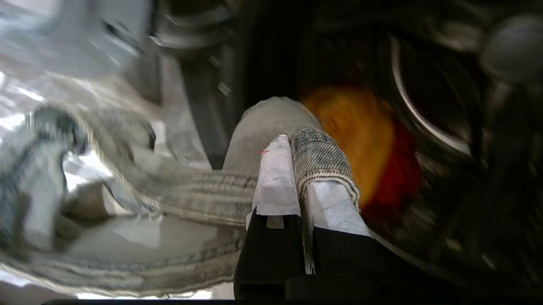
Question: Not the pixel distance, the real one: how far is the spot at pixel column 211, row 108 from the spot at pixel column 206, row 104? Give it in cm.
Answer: around 0.9 cm

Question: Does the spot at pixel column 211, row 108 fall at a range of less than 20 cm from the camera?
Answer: no

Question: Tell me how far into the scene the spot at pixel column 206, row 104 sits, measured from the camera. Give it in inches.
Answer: around 15.5 in

